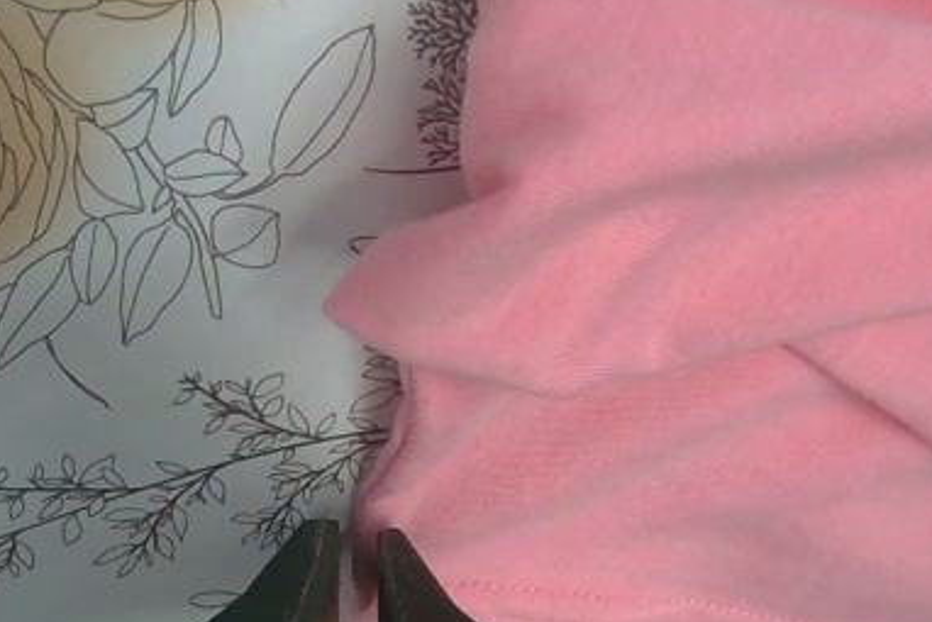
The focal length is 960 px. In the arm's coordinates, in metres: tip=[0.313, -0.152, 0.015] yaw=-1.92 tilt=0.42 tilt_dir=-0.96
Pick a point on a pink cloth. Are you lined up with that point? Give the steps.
Pink cloth: at (777, 335)
Going straight down, the gripper lands at: (348, 540)
Offset right in the picture ≈ 0.054 m
Offset up in the picture ≈ 0.039 m
Picture right, in the arm's axes = (cos(yaw), sin(yaw)) = (cos(-1.92), sin(-1.92)) = (-0.342, -0.940)
Picture up, in the arm's axes = (-sin(yaw), cos(yaw)) = (0.940, -0.342)
Move = offset right · picture right + offset up · picture up = 0.054 · (-0.342, -0.940) + 0.039 · (0.940, -0.342) = (0.018, -0.064) m
Goal = tip + move = (0.313, -0.152) + (0.018, -0.064) = (0.331, -0.216) m
Distance to move = √(0.018² + (-0.064)²) = 0.066 m
Lined up (within 0.02 m)? 0.066 ≥ 0.02, so no
